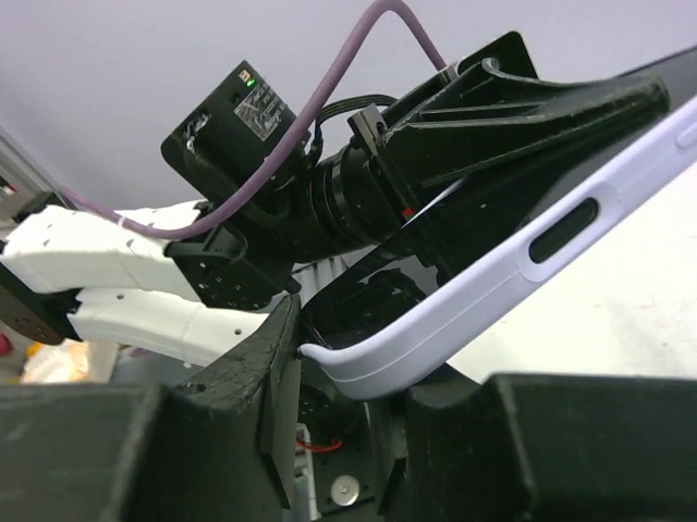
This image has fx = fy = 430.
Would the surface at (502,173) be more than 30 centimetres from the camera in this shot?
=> no
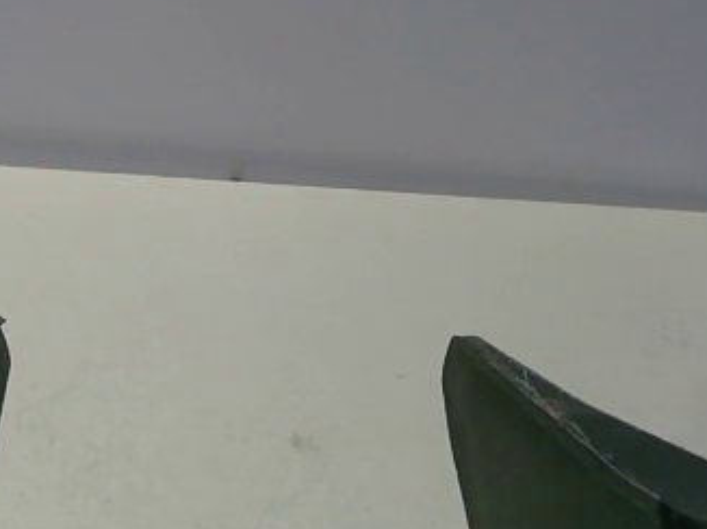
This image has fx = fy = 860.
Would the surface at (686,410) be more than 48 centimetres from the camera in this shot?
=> yes
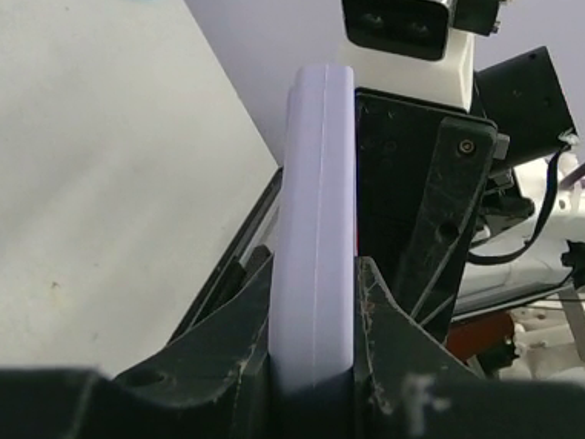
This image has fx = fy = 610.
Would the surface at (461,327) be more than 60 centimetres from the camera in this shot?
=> yes
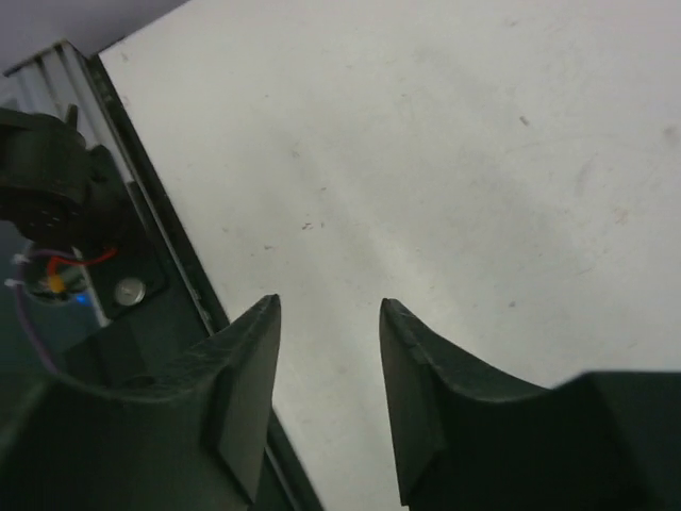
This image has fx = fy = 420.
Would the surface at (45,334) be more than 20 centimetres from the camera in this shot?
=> yes
